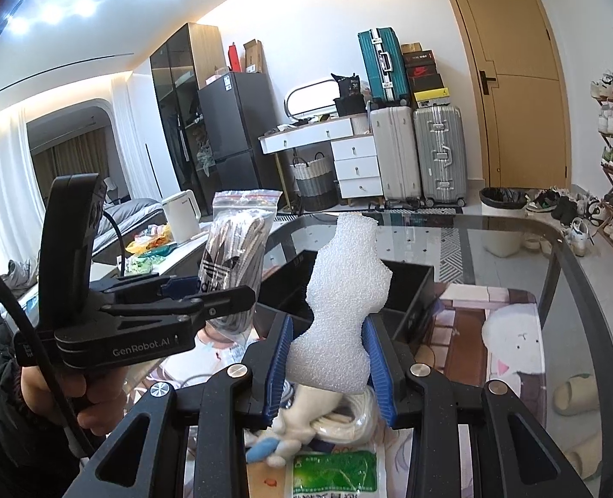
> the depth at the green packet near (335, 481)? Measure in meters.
0.134m.
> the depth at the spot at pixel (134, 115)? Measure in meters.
2.759m.
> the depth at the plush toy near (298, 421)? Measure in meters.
0.174m.
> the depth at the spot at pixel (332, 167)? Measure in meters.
2.197m.
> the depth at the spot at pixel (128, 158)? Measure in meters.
2.929m.
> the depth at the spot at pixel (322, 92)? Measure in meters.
2.079m.
